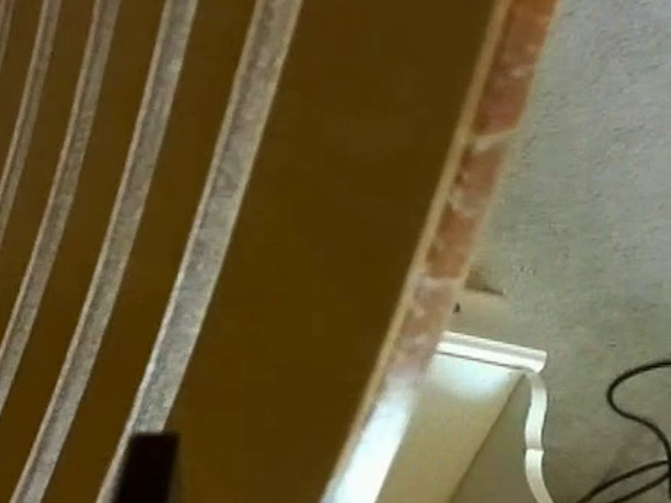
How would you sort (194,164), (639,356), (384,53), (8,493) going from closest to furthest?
(384,53) < (194,164) < (8,493) < (639,356)

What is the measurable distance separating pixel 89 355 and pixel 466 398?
848 millimetres

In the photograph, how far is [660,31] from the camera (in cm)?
106.7

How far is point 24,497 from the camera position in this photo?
11.12 inches

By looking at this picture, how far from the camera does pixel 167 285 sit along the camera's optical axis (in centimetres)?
23.4

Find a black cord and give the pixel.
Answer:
[667,442]

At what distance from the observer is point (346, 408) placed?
178 mm

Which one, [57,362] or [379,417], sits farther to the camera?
[57,362]

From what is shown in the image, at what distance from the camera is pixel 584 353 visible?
1.247 m

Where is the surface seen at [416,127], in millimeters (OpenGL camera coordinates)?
(12, 19, -168)

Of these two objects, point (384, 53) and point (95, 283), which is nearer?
point (384, 53)

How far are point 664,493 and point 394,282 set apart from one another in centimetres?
134.3

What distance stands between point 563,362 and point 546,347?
36 millimetres

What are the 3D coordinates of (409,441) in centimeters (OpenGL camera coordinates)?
(7.4, -19.5, -108.7)

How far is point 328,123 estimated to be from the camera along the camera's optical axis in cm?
18.7

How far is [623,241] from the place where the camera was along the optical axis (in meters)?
1.180

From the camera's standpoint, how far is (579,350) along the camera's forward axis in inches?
48.94

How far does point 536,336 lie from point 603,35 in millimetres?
343
